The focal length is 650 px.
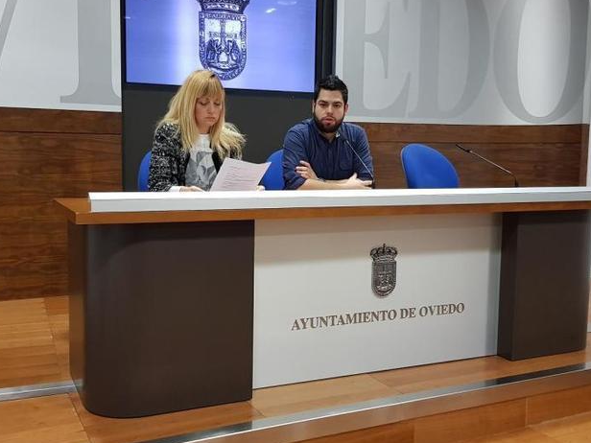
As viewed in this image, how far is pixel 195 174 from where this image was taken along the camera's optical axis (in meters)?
2.79

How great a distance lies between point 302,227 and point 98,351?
2.54 feet

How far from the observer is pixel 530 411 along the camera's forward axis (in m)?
2.37

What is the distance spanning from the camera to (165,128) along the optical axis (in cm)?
274

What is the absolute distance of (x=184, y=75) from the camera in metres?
3.93

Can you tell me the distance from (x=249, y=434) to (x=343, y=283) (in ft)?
2.19

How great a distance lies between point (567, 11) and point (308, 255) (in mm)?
3742

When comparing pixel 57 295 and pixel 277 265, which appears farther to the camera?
pixel 57 295

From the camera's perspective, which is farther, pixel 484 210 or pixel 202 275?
pixel 484 210

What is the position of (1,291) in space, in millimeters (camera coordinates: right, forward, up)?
(-1621, 3560, -383)

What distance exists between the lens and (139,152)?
385cm

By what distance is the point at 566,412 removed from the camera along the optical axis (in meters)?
2.47

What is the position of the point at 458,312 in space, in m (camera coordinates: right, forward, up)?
(0.64, 2.58, -0.36)

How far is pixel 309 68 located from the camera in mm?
4271

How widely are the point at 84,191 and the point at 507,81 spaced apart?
3.15 meters

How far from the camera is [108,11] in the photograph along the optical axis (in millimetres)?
3598

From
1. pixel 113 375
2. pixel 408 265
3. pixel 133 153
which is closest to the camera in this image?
pixel 113 375

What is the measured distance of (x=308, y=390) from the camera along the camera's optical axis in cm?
222

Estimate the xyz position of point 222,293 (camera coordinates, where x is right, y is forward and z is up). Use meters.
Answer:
(-0.23, 2.07, -0.23)

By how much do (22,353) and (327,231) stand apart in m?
1.36

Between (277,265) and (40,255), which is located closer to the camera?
(277,265)

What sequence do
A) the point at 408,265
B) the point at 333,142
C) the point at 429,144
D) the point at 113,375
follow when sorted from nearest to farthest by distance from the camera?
the point at 113,375, the point at 408,265, the point at 333,142, the point at 429,144

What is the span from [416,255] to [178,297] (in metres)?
0.94
